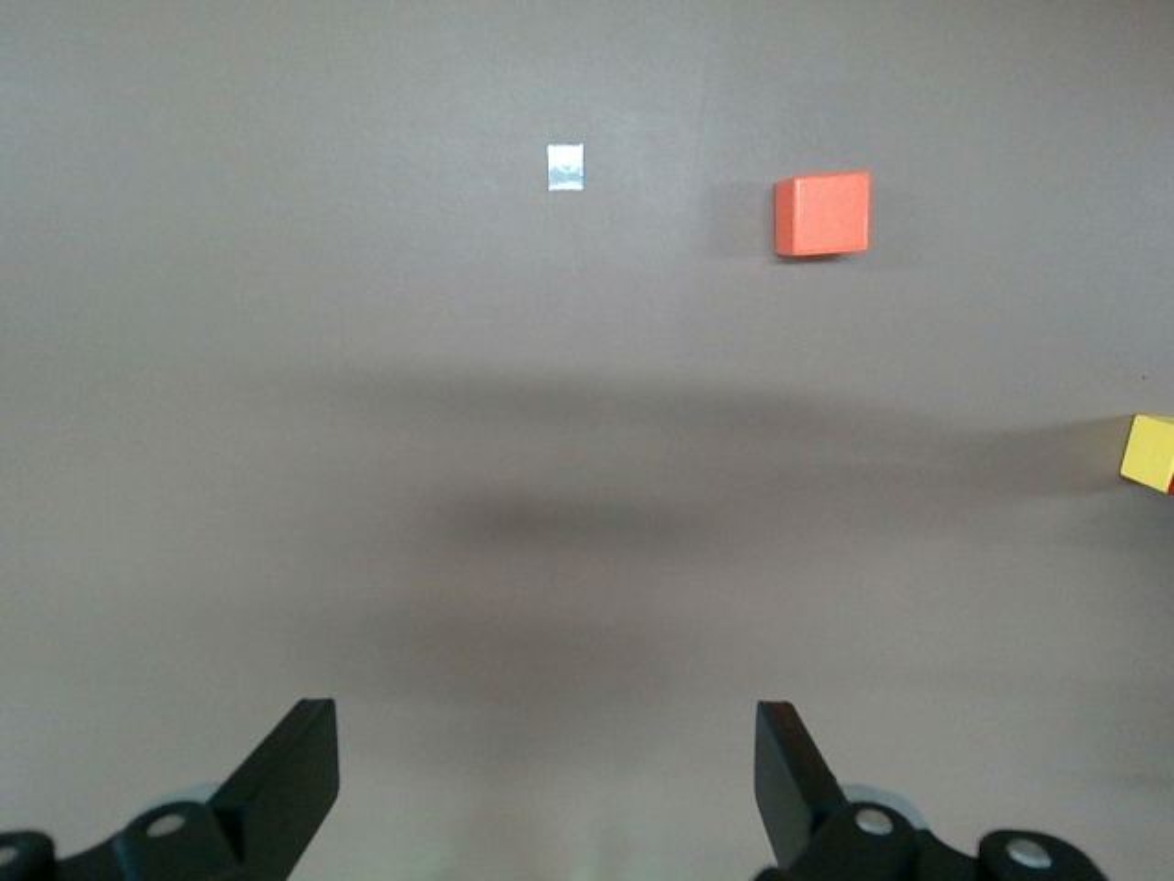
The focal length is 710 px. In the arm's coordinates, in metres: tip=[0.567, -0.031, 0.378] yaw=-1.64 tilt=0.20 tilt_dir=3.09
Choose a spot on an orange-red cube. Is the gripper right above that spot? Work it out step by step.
Orange-red cube: pixel (820, 210)
Where the gripper would land: (575, 383)
Gap right in the image ~ 0.164 m
Gap up in the image ~ 0.119 m
Image right, in the arm's axes = (cos(yaw), sin(yaw)) = (cos(-1.64), sin(-1.64)) = (-0.069, -0.998)
Image up, in the arm's axes = (-sin(yaw), cos(yaw)) = (0.998, -0.069)
Move = gap right * image right + gap up * image up = 0.164 * (-0.069, -0.998) + 0.119 * (0.998, -0.069) = (0.107, -0.172) m
New position = tip + move = (0.567, -0.031) + (0.107, -0.172) = (0.674, -0.203) m
Length of the move = sqrt(0.107**2 + (-0.172)**2) = 0.203 m
Lined up (within 0.02 m)? 0.203 >= 0.02, so no
